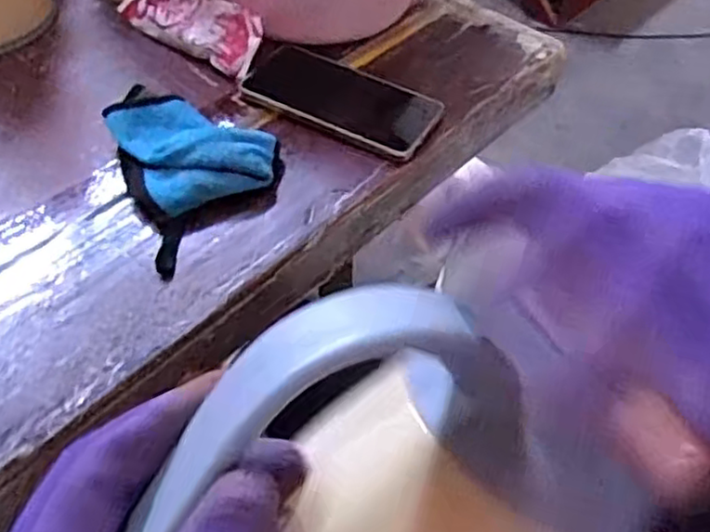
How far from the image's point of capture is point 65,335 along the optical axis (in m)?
0.441

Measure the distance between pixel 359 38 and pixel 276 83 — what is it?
0.091m

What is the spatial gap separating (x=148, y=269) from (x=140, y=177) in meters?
0.081

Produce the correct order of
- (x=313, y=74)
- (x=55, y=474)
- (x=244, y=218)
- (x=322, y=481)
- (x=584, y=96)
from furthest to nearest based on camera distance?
(x=584, y=96)
(x=313, y=74)
(x=244, y=218)
(x=322, y=481)
(x=55, y=474)

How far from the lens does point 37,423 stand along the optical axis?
40.6 centimetres

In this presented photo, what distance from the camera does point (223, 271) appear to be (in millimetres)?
474

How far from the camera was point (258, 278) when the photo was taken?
1.554ft

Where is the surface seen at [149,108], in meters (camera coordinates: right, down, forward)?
(-0.161, -0.125, 0.542)

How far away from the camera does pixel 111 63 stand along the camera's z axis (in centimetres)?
62.7

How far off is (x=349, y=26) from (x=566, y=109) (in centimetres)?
134.8

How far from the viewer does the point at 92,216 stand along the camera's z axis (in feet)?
1.644

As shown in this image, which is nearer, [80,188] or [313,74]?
[80,188]

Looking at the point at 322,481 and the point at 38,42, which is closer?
the point at 322,481

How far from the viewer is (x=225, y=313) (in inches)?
18.38

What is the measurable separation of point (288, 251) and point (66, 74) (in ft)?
0.983

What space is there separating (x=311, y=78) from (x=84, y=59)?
209mm

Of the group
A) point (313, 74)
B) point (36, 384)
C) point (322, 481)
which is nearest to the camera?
point (322, 481)

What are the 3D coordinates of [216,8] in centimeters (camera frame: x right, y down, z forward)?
(-12.7, -23.7, 62.8)

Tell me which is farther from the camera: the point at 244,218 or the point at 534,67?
the point at 534,67

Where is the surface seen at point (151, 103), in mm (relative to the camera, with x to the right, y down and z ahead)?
(-161, -129, 545)

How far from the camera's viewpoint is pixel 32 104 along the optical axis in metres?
0.595

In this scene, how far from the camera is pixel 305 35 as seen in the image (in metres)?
0.641

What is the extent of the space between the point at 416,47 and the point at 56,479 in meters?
0.542
